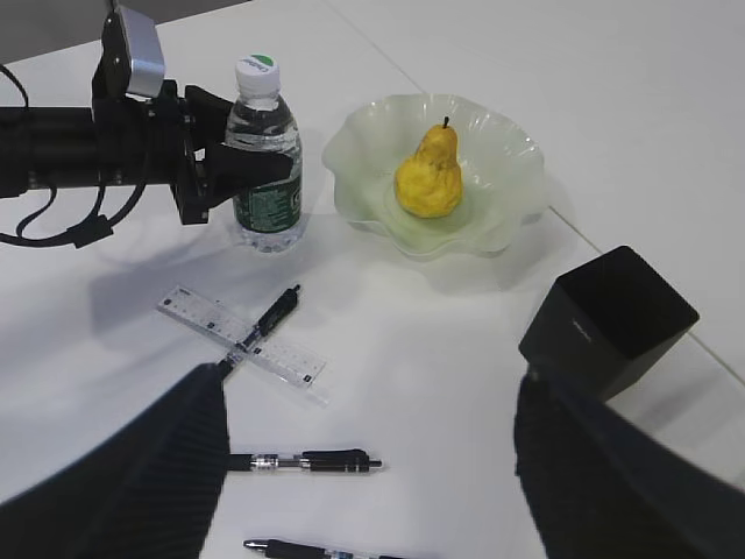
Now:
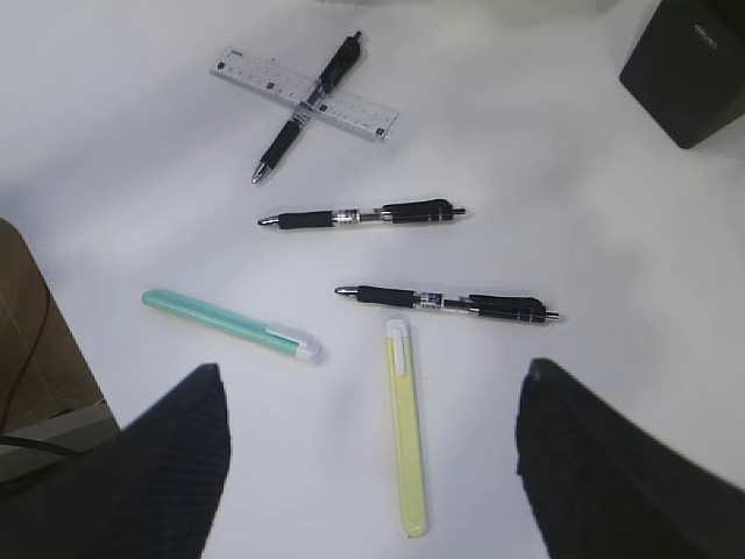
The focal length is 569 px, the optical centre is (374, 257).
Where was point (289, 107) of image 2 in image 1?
[225, 347]
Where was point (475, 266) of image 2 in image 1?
[387, 522]
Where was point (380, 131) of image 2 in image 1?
[307, 377]
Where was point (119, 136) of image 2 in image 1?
[51, 361]
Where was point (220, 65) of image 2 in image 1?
[166, 302]
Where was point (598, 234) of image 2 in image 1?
[503, 496]
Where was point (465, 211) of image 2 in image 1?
[381, 463]
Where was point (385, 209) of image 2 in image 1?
[304, 456]
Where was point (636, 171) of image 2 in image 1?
hidden
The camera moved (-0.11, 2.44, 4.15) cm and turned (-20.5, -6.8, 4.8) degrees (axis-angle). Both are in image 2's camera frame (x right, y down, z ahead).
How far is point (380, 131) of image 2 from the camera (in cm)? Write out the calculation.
In image 1: (307, 377)
Lens distortion: small
With the camera's turn undone = (307, 377) rotated by (20.5, 6.8, -4.8) degrees = (377, 173)
Shift in y = 173 - 131 = 42 px
Pixels from centre = 173 - 257 = -84 px
Depth = (focal length * move down - pixels from centre * move ahead) / shift = (569 * 2.44 - (-84) * 4.15) / 42 = (1388.36 - (-348.6)) / 42 = 1736.96 / 42 = 41.4 cm
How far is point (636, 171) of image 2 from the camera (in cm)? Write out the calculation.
In image 1: hidden, so can't triangulate
Estimated depth: about 40.4 cm
